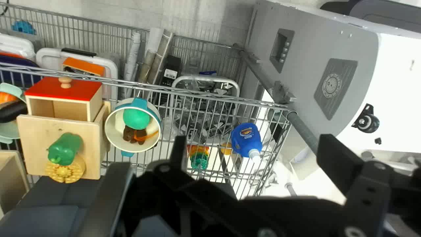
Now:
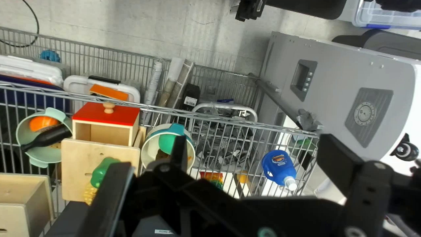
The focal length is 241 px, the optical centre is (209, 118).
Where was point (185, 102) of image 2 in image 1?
[165, 74]
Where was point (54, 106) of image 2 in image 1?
[12, 81]
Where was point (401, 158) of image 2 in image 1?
[362, 130]
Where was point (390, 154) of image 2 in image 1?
[352, 125]
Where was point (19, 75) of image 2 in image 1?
out of view
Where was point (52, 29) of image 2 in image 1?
out of view
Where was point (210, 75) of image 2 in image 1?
[193, 46]
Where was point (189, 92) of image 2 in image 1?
[169, 64]
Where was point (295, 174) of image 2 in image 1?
[261, 147]
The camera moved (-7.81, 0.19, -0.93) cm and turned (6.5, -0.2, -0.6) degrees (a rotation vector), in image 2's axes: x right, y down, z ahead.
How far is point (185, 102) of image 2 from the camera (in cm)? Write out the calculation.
In image 1: (165, 74)
Lens distortion: small
With the camera's turn undone = (165, 74) rotated by (-6.5, 0.2, 0.6) degrees = (167, 101)
Shift in x = 167 - 185 = -18 px
Pixels from centre = 167 - 209 = -42 px
Depth = (focal length * move right - pixels from centre * move ahead) / shift = (241 * (-7.81) - (-42) * (-0.93)) / (-18) = (-1882.21 - 39.06) / (-18) = -1921.27 / (-18) = 106.7 cm
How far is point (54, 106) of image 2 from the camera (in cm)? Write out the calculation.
In image 1: (12, 81)
Lens distortion: small
With the camera's turn undone = (12, 81) rotated by (-6.5, 0.2, 0.6) degrees = (16, 107)
Shift in x = 16 - 54 = -38 px
Pixels from centre = 16 - 209 = -193 px
Depth = (focal length * move right - pixels from centre * move ahead) / shift = (241 * (-7.81) - (-193) * (-0.93)) / (-38) = (-1882.21 - 179.49) / (-38) = -2061.7 / (-38) = 54.3 cm
